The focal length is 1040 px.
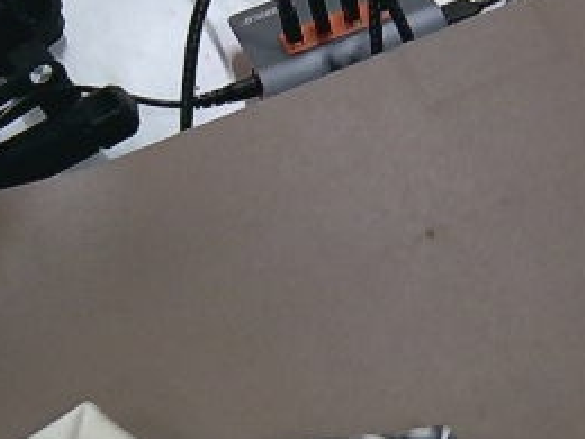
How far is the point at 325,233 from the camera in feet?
1.279

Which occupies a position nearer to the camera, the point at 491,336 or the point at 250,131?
the point at 491,336

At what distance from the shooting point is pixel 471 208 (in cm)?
39.0

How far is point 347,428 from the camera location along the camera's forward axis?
0.355 meters

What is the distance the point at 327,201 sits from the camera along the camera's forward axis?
396 mm

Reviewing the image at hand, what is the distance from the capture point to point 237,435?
14.06 inches

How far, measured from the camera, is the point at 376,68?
421mm

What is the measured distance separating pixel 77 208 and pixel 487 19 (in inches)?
7.09

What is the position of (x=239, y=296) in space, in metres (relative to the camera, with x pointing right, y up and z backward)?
(-0.019, -0.028, -0.381)

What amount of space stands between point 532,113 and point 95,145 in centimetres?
19.6

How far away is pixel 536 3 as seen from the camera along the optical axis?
430 millimetres

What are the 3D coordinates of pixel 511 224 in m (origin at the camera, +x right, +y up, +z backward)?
(0.082, -0.002, -0.385)

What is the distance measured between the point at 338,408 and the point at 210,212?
91 mm

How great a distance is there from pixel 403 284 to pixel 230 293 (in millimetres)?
63

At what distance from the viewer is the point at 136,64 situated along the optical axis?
545mm

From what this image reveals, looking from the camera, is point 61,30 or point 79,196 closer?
point 79,196

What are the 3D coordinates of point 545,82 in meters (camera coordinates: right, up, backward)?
(0.100, 0.054, -0.412)

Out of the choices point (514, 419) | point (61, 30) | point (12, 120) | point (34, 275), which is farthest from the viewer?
point (61, 30)

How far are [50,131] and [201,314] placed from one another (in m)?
0.140

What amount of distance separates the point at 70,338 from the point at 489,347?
15.0 cm

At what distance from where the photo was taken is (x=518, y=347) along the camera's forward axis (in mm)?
363

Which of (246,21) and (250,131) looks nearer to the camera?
(250,131)

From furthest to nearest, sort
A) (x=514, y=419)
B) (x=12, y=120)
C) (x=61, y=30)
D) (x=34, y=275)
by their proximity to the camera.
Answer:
(x=61, y=30), (x=12, y=120), (x=34, y=275), (x=514, y=419)
